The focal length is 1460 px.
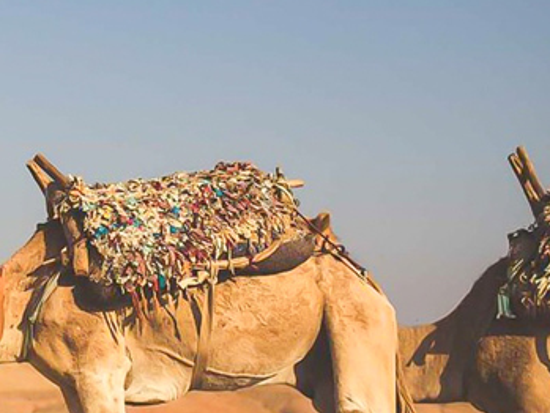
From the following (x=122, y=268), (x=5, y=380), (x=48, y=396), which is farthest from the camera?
(x=5, y=380)

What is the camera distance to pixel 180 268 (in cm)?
908

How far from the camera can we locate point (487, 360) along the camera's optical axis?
9795 millimetres

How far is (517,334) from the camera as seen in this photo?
9.74 m

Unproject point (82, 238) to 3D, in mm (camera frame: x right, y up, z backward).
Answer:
(-1208, -202, -9101)

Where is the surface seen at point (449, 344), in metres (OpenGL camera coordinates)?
(1.20, -0.95, -10.12)

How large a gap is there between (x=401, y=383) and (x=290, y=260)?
1196mm

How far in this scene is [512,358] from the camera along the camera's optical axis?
969 cm

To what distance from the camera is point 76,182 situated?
30.6 feet

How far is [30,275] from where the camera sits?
936 centimetres

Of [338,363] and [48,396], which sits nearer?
[338,363]

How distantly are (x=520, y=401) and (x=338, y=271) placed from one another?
146 cm

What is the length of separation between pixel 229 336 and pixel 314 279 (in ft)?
2.30

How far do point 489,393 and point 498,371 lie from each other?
20 cm

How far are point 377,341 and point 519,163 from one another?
1.76 meters

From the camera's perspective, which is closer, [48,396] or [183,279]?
[183,279]

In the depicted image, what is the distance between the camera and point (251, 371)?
9581 millimetres

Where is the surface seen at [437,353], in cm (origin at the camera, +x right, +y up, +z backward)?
(112, -102, -1012)

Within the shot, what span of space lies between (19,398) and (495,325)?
29.7 metres

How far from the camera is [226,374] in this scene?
9554mm

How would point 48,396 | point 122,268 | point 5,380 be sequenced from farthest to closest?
point 5,380
point 48,396
point 122,268

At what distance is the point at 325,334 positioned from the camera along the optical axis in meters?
9.71
